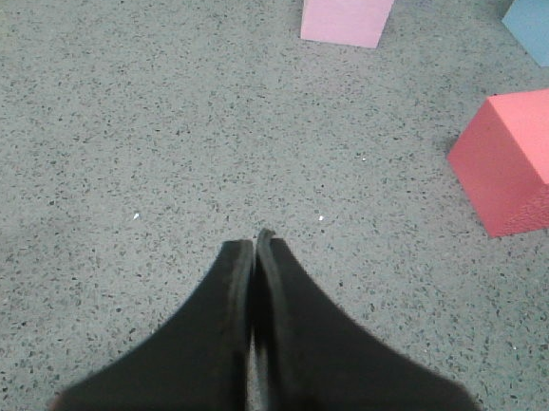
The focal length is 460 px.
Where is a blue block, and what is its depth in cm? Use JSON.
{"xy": [530, 19], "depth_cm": 38.0}
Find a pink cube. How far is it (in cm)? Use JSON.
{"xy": [502, 158], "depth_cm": 26.3}
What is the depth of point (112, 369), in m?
0.06
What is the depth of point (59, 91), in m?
0.33
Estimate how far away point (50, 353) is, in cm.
22.9
